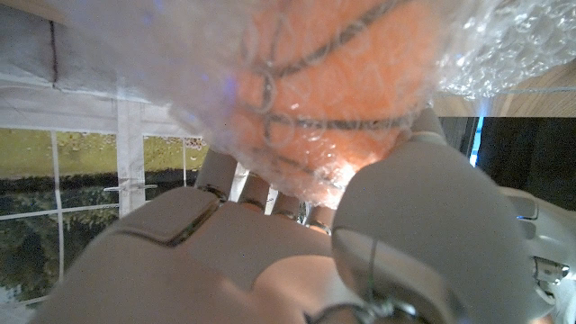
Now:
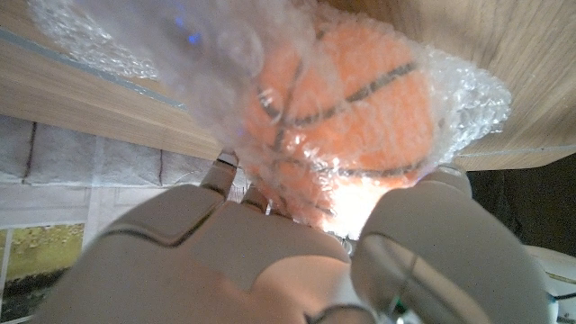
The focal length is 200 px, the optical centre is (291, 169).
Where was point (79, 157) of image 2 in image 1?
[101, 66]
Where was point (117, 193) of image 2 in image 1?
[142, 108]
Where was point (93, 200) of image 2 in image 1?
[120, 113]
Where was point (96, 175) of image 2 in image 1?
[120, 88]
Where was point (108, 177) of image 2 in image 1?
[132, 91]
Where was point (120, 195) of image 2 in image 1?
[145, 111]
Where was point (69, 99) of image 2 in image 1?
out of view
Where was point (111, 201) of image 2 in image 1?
[137, 116]
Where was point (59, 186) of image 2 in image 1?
[88, 95]
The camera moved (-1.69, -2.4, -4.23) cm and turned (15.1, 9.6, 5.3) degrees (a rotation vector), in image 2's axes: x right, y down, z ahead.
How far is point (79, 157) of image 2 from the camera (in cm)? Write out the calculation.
Same point in image 1: (101, 66)
Lens distortion: small, but non-square pixels can throw off triangulation
Depth ~ 35.0 cm
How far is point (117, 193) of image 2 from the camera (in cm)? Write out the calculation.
Same point in image 1: (142, 108)
Lens distortion: small
With the camera's turn undone = (142, 108) rotated by (-15.1, -9.6, -5.3) degrees = (86, 175)
Parallax in x = 86 - 117 = -31 px
Pixels from centre = 86 - 291 = -205 px
Depth = (focal length * move right - pixels from centre * move ahead) / parallax = (200 * (-1.69) - (-205) * (-4.23)) / (-31) = (-338 - 867.15) / (-31) = -1205.15 / (-31) = 38.9 cm
